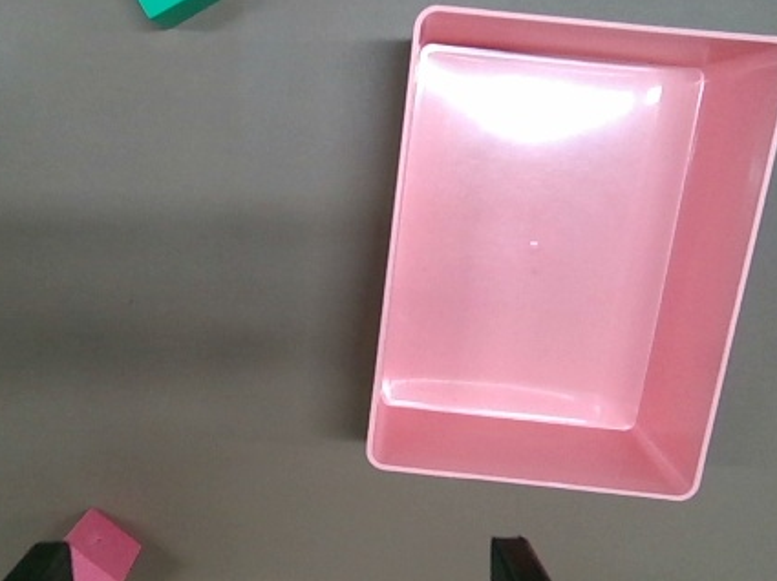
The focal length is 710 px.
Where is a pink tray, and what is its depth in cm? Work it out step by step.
Position in the image: (587, 159)
Edge pixels: (555, 484), (607, 25)
Size in the image = sqrt((607 - 555)^2 + (484 - 25)^2) = 462 px
Actual size: about 32.9 cm
Distance = focal length * actual size / size in the image = 710 * 32.9 / 462 = 50.6 cm
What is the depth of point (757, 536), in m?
0.622
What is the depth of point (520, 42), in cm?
51.8
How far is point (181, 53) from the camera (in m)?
0.555
